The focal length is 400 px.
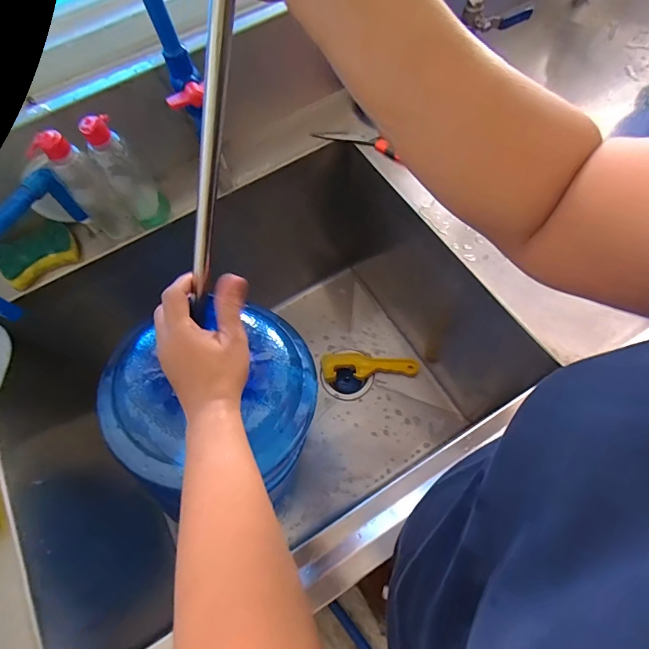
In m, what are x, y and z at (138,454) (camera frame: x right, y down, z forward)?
(-0.197, 0.137, 0.427)

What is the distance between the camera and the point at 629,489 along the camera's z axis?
16.4 cm

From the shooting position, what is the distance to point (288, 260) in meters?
0.946

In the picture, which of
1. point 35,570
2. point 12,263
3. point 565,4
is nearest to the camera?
point 35,570

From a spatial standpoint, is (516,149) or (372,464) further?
(372,464)

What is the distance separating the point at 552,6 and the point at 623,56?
0.509ft

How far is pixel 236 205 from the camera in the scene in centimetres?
83.5

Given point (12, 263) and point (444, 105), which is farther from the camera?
point (12, 263)

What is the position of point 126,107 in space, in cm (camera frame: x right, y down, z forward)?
(-27.3, -29.9, 55.5)

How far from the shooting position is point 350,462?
79.1cm

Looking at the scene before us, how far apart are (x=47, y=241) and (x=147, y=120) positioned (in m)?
0.219

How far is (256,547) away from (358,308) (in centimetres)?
74.6

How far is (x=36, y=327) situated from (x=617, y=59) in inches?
45.76

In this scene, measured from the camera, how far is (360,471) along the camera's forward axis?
2.571ft

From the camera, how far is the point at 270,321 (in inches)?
21.16

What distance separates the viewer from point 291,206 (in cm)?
84.7

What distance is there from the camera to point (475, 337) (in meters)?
0.826

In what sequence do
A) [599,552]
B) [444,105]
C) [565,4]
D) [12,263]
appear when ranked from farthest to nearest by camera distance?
[565,4] → [12,263] → [444,105] → [599,552]

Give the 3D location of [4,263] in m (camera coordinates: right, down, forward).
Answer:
(-0.438, -0.083, 0.551)

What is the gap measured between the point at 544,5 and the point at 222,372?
0.867 meters

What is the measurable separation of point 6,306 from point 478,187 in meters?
0.562

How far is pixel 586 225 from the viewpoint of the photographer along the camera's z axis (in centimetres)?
24.4

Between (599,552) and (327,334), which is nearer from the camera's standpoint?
(599,552)
